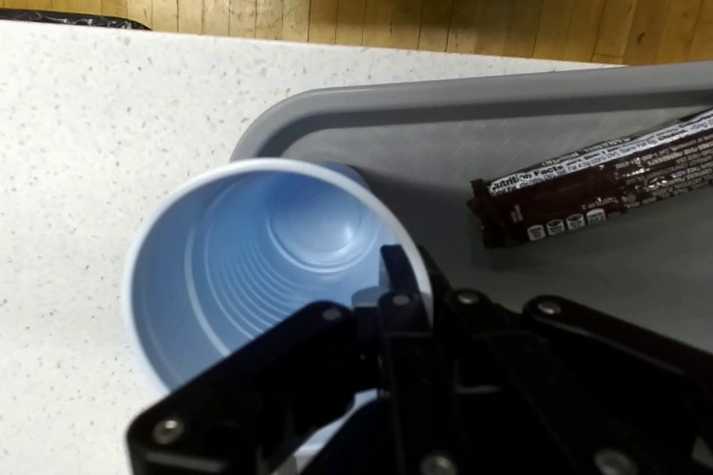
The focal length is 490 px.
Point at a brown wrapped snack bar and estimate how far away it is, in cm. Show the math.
Position in the image: (608, 184)
Edges: (603, 142), (625, 212)
Apparent span = sqrt((625 - 603)^2 + (212 - 142)^2) = 73 px
Physical span ≈ 3.4 cm
Depth = focal length * physical span / apparent span = 490 * 3.4 / 73 = 22.8 cm
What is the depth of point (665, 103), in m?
0.225
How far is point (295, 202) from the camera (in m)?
0.239
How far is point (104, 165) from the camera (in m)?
0.278
